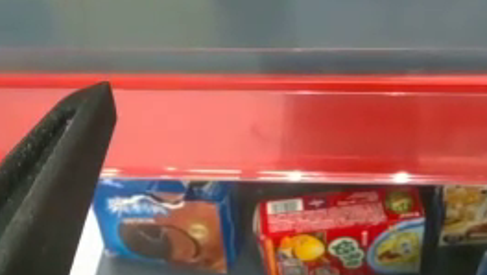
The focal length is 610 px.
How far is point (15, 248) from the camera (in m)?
0.08
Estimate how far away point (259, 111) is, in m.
0.20
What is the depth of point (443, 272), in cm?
54.5
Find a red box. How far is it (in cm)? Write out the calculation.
Location: (334, 235)
Edges: (258, 242), (423, 227)
Apparent size = √((423 − 258)² + (242 − 227)²) = 166 px
Real size ≈ 13.9 cm
Distance = focal length × real size / apparent size = 610 × 13.9 / 166 = 51.1 cm
